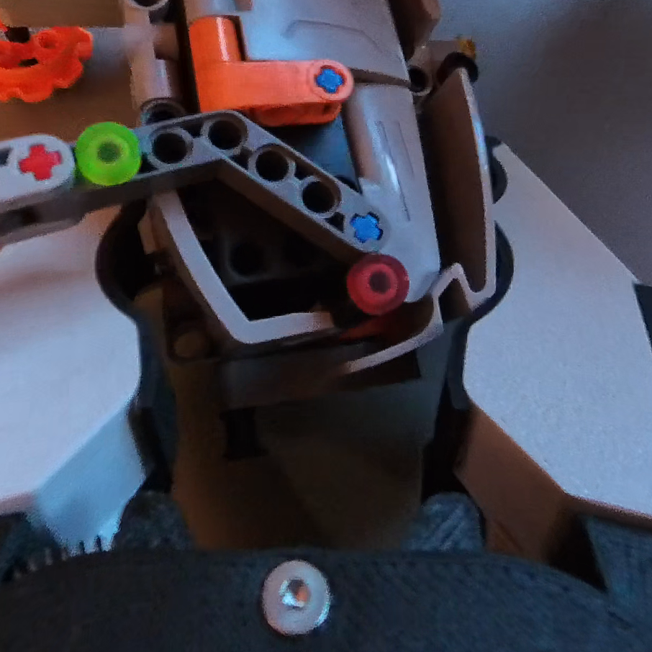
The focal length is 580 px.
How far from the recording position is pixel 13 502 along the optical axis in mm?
67

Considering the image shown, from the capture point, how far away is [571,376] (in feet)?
0.26

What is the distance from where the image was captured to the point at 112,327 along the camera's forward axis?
0.273 feet

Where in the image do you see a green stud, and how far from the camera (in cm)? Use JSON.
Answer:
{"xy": [107, 152], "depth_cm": 7.3}

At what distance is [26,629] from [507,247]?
0.08m

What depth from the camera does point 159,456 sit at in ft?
0.27

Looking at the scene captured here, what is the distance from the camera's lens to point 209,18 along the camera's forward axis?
8.1 centimetres

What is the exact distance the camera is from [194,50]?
0.269ft

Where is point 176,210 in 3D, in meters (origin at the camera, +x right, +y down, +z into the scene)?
(-0.022, -0.018, 0.082)

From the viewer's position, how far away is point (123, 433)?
0.07 meters

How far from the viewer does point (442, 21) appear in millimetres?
159

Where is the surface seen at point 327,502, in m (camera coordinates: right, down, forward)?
(0.000, 0.038, 0.148)
